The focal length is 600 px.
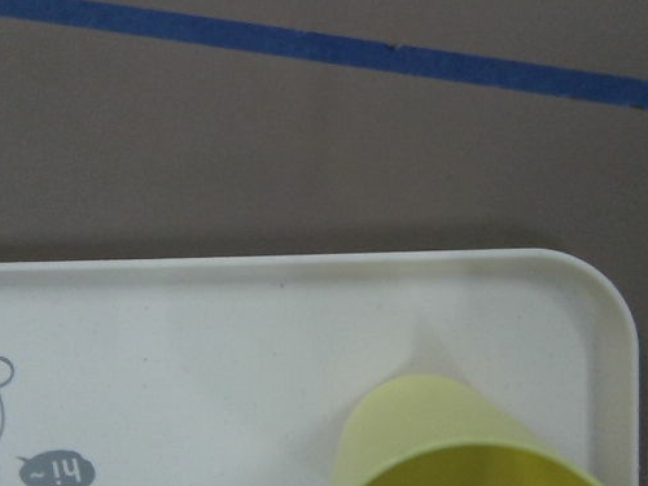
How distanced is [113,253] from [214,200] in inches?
1.63

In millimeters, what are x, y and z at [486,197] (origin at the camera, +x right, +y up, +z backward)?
(56, 16, -212)

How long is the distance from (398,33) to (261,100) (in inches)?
2.08

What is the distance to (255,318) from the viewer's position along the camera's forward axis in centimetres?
21.4

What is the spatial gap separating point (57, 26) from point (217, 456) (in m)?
0.16

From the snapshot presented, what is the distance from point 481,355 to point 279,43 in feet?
0.43

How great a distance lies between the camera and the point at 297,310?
21.3 cm

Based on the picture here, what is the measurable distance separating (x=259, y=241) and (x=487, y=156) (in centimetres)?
8.5

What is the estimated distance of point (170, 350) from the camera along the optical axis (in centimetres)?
21.5

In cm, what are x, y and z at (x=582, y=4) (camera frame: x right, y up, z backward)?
(8.8, 8.1, -20.7)

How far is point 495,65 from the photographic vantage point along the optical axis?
0.684 feet

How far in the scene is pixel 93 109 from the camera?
0.691 feet

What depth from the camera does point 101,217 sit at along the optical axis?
21.3 cm

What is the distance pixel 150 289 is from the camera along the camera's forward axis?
21.3 cm

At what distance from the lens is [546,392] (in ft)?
0.70

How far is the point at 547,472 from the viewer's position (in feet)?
0.63

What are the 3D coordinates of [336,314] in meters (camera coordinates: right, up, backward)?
(0.004, -0.025, -0.213)

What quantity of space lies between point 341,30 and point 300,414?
0.14m
